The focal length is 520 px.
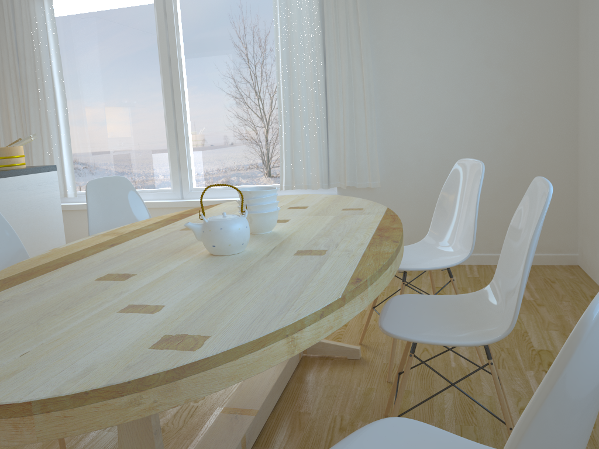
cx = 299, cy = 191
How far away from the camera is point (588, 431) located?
25.3 inches

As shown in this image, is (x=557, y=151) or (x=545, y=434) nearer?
(x=545, y=434)

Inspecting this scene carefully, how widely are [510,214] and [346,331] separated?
67.6 inches

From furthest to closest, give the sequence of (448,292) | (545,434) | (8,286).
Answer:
(448,292) → (8,286) → (545,434)

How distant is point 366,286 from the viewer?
1.22 meters

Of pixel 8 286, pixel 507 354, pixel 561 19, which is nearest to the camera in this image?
pixel 8 286

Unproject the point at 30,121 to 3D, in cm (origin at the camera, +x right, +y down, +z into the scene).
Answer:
(-234, -61, 451)

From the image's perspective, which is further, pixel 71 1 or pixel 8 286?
pixel 71 1

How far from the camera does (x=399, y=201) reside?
3.93m

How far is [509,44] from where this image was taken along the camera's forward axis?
359cm

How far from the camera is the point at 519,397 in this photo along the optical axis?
6.57 ft

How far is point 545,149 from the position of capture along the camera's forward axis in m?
3.62

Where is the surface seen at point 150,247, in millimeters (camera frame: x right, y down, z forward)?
(-497, 185, 1720)

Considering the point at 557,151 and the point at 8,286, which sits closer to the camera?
the point at 8,286

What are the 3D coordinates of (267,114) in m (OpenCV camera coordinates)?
(-0.26, -0.62, 4.19)

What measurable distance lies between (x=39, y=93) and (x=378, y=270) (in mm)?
4144

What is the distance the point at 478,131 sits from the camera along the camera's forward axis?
3.72 m

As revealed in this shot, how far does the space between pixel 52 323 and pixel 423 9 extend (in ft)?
11.1

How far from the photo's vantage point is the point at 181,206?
4335 mm

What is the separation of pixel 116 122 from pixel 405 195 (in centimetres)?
257

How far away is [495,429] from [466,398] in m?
0.21

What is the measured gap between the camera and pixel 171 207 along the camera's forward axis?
4.36 m

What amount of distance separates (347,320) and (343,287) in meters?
0.07
